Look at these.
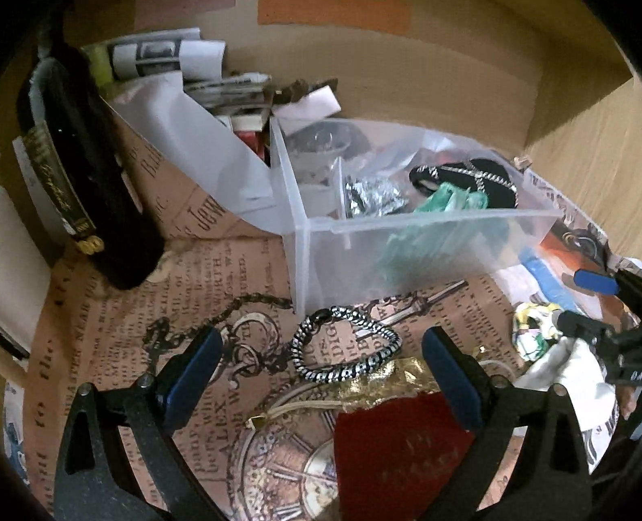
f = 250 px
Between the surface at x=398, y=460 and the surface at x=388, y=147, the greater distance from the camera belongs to the surface at x=388, y=147.
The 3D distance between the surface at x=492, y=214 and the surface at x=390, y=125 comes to 15 cm.
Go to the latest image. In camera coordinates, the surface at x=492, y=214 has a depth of 12 cm.
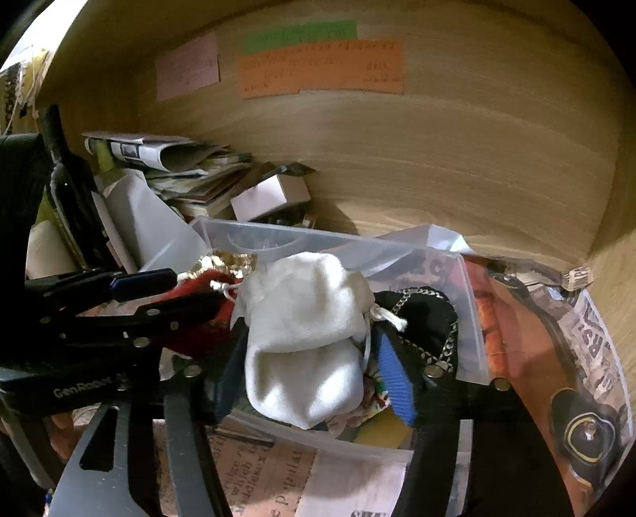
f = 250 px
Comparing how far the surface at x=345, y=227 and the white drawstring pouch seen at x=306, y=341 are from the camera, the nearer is the white drawstring pouch seen at x=306, y=341.
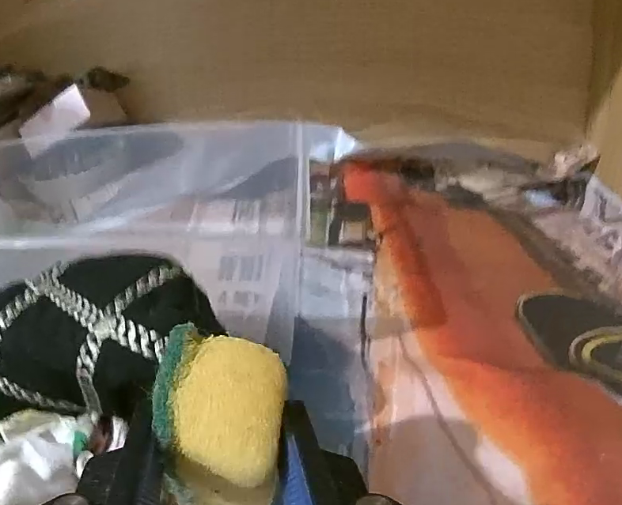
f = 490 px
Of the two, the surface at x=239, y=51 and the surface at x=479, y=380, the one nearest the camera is the surface at x=479, y=380.
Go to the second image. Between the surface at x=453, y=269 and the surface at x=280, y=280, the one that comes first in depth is the surface at x=280, y=280.
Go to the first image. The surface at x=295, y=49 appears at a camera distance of 23 cm.
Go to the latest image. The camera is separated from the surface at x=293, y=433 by 10 cm.
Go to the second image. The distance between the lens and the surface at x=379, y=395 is 10 cm.
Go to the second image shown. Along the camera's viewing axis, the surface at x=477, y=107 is 17 cm out.
